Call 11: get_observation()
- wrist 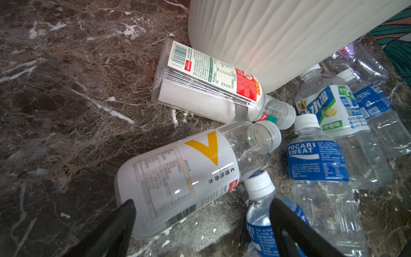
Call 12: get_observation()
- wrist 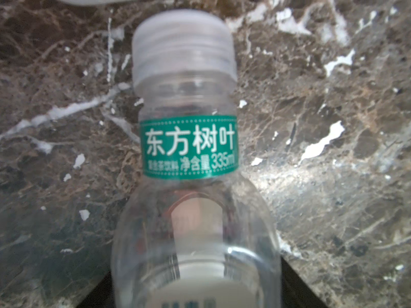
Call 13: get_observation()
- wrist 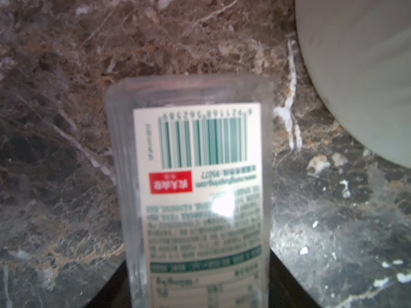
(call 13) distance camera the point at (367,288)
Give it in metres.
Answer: 0.132 m
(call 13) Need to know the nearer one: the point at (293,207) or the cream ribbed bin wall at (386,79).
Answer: The cream ribbed bin wall at (386,79)
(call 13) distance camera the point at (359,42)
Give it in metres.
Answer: 0.077 m
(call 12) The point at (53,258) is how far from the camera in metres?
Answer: 0.106 m
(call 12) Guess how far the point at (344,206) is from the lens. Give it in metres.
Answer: 0.118 m
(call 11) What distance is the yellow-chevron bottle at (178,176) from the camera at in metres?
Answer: 0.117 m
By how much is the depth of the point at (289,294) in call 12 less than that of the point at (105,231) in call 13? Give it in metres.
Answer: 0.058 m
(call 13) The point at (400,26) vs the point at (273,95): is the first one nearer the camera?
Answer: Yes
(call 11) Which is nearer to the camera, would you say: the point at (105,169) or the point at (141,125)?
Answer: The point at (105,169)
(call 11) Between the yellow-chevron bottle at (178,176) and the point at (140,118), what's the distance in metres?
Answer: 0.107 m
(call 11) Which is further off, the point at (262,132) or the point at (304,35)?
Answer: The point at (262,132)
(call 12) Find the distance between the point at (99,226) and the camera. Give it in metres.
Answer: 0.105 m
